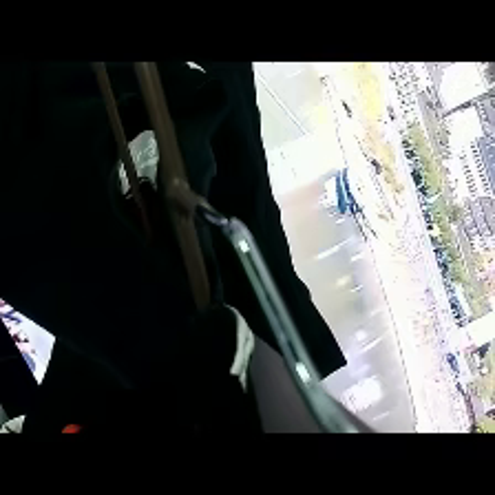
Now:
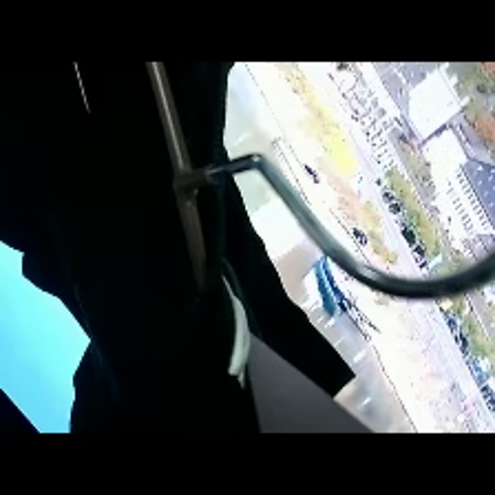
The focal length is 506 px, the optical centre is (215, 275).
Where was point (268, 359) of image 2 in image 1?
on the gripper
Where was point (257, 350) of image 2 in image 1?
on the gripper
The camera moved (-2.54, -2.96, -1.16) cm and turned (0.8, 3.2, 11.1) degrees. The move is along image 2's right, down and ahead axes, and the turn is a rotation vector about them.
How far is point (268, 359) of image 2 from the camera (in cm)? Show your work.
Match in image 1: it moves with the camera, so can't triangulate
Depth ≈ 13.9 cm
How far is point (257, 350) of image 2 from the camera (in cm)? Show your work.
Match in image 1: it moves with the camera, so can't triangulate
Depth ≈ 14.2 cm
